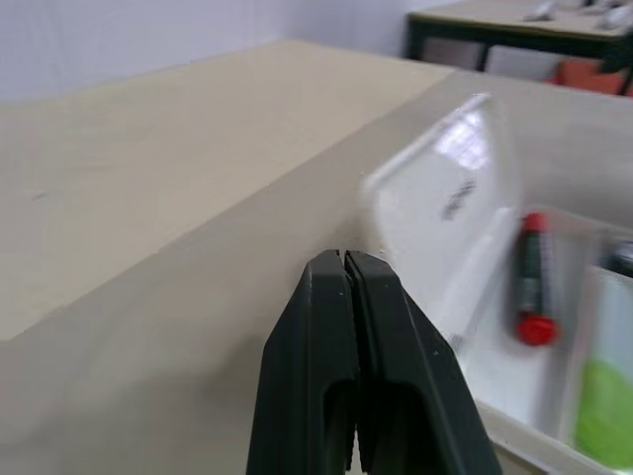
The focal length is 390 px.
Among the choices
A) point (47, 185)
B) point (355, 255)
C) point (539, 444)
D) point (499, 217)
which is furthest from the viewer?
point (47, 185)

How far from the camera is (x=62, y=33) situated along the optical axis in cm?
49.1

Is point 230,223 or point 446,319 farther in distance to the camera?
point 230,223

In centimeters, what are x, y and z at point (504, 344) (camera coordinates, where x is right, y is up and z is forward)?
(9.4, -5.2, 19.5)

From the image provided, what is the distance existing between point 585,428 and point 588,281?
0.104 m

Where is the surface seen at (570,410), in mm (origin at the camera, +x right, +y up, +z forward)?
(103, -69, 158)

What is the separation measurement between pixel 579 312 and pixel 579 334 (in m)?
0.021

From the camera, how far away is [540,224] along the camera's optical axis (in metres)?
0.257

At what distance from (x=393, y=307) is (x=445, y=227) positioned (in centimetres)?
14.2

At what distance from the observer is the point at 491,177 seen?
25.3 centimetres

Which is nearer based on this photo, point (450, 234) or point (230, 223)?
point (450, 234)

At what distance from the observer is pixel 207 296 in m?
0.221

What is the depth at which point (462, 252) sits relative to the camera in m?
0.216

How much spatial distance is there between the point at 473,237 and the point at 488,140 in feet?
0.232

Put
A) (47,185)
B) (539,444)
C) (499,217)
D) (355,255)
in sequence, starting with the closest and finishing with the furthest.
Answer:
(355,255) < (539,444) < (499,217) < (47,185)

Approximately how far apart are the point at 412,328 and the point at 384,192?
9.4 cm

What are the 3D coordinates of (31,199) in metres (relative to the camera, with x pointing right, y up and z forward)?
(-0.227, 0.033, 0.308)

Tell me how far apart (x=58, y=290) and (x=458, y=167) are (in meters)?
0.237

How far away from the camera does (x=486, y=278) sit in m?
0.225

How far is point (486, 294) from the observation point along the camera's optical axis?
22.0 cm

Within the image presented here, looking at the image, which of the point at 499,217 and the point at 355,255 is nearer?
the point at 355,255

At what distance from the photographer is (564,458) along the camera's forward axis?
14.1 cm

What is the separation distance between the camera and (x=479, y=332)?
201 millimetres
